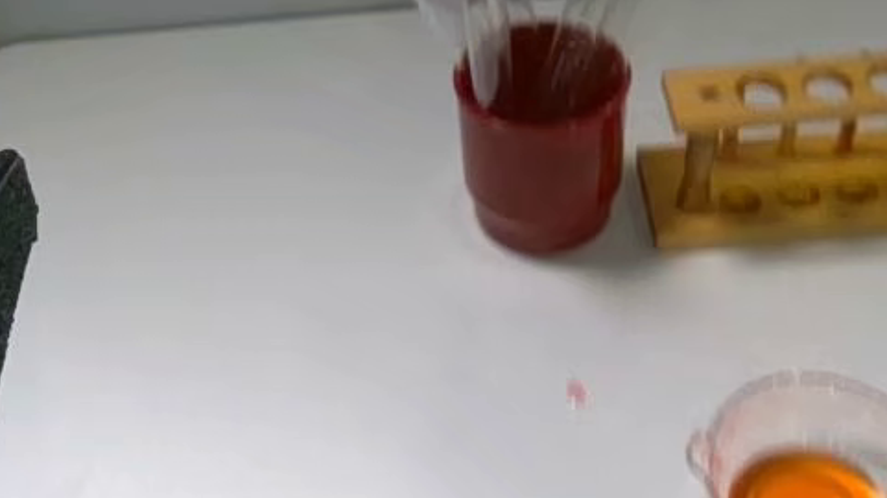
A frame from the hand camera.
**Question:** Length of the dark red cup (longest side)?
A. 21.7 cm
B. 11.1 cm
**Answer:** B

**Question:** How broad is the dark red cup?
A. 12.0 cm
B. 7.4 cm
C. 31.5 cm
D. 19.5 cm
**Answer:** B

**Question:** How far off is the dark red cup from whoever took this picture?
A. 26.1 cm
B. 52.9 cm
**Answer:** B

